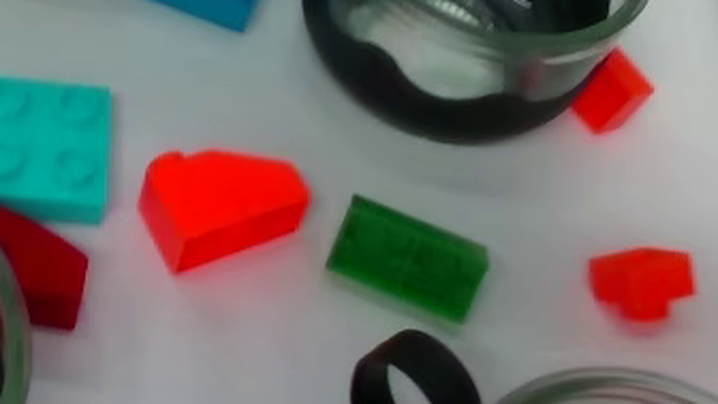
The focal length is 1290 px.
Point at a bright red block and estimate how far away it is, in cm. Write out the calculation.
Location: (212, 204)
Edges: (149, 221), (296, 169)
Size in the image = √((296 - 149)² + (221 - 169)²) = 156 px
Actual size ≈ 3.4 cm
Distance = focal length · actual size / size in the image = 1290 · 3.4 / 156 = 28.1 cm
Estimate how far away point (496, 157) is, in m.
0.313
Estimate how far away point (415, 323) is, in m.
0.281
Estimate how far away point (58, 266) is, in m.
0.257
